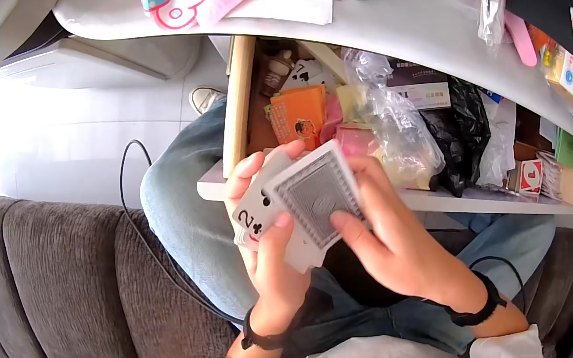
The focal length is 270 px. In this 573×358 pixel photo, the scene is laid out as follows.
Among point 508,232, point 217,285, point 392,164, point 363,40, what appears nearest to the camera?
point 363,40

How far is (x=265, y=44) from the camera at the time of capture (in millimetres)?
299

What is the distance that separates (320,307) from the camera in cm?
27.8

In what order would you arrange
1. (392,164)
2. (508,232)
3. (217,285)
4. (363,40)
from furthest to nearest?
(508,232)
(217,285)
(392,164)
(363,40)

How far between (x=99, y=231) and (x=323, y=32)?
1.412 feet

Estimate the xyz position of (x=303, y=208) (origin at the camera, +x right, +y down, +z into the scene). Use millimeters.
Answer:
(12, 21, 194)

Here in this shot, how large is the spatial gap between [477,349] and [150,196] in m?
0.409

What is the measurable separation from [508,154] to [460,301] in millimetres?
264

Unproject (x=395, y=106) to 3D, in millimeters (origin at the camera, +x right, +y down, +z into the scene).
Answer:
(118, -80, 271)

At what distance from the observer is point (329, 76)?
0.319 meters

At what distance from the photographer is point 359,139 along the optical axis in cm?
28.8

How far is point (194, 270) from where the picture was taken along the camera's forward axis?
296mm

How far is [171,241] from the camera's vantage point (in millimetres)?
285

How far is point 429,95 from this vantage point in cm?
28.0

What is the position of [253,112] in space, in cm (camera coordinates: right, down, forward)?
(-4.0, -8.3, 32.6)

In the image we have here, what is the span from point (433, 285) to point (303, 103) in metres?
0.231

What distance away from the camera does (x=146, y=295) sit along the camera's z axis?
37.1 centimetres

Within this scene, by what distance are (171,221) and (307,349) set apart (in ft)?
0.863

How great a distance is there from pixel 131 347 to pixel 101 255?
0.649 ft

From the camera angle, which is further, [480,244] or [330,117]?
[480,244]

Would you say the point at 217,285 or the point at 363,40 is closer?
the point at 363,40

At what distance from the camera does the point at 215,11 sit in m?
0.163

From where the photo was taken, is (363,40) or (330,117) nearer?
(363,40)
